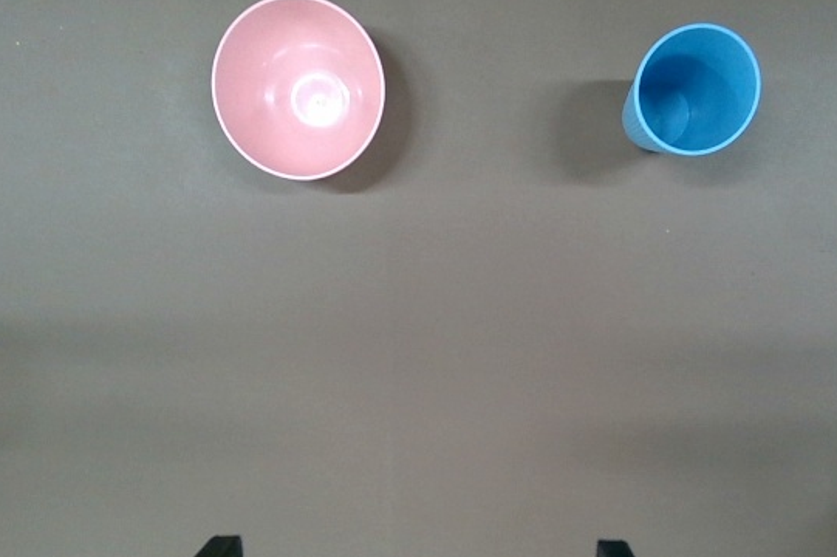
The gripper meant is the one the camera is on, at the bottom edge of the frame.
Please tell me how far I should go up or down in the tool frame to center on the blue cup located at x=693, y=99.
The up/down move of the end effector in its own frame that lines it up with the blue cup located at x=693, y=99 is 21.1 cm up.
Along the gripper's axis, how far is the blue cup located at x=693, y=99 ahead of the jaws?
The forward distance from the fingertips along the tool axis to the blue cup located at x=693, y=99 is 33.9 cm.
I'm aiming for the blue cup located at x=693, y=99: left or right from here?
The side of the gripper that the blue cup located at x=693, y=99 is on is the right.
